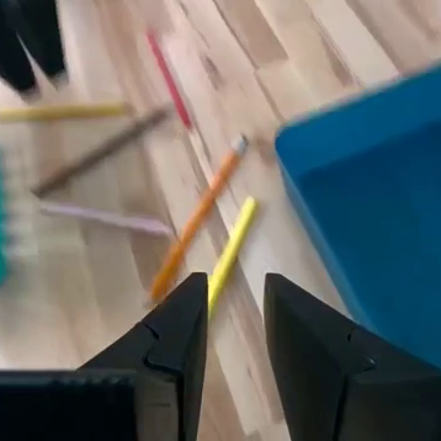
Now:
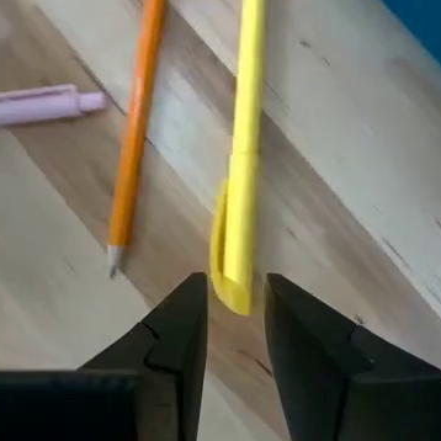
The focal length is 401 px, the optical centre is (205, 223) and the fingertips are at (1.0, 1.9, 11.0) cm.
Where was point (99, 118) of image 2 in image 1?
[166, 240]
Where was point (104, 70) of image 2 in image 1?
[176, 219]
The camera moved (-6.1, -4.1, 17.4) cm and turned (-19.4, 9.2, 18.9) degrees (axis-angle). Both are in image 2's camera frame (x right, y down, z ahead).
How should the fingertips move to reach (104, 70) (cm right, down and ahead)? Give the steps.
Same point in image 1: (176, 219)
Lens distortion: small
Corrected for the turn = (176, 219) rotated by (19.4, -9.2, -18.9) degrees = (83, 100)
Parallax in y = 100 − 70 = 30 px
Pixels from centre = 100 − 223 = -123 px
Depth = (focal length × move down − pixels from centre × move ahead) / parallax = (401 × (-4.1) − (-123) × 17.4) / 30 = (-1644.1 − (-2140.2)) / 30 = 496.1 / 30 = 16.5 cm
Right of the camera = (x − centre x) × depth / focal length = (104 − 205) × 16.5 / 401 = -4.2 cm
Down from the camera = (y − centre y) × depth / focal length = (70 − 223) × 16.5 / 401 = -6.3 cm
From the fingertips = (right, down, depth) − fingertips = (-4.2, -6.3, 16.5) − (1.0, 1.9, 11.0) = (-5.2, -8.2, 5.5) cm
If I closed now, would that point be between the fingertips? no
